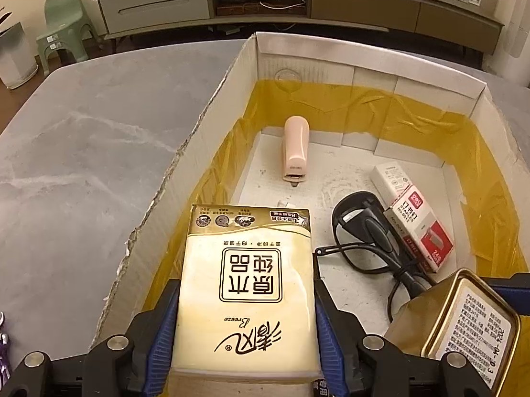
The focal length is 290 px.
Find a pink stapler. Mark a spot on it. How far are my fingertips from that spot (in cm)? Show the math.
Where the fingertips would meet: at (244, 286), depth ≈ 13.1 cm
Pink stapler: at (296, 147), depth ≈ 24.5 cm
Ahead = object depth - fingertip depth = 24.5 - 13.1 = 11.4 cm
Right of the fingertips ≈ 4.4 cm
Down from the fingertips ≈ -8.8 cm
Distance = √(ahead² + right² + down²) = √(11.4² + 4.4² + (-8.8)²) = 15.1 cm
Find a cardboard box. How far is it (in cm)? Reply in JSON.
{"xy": [370, 75], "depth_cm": 21.2}
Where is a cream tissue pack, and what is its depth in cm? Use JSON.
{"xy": [248, 293], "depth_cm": 10.2}
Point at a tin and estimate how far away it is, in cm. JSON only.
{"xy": [460, 331], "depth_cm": 8.3}
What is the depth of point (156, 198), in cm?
12.3
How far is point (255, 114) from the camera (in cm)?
25.6
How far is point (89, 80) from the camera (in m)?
0.425
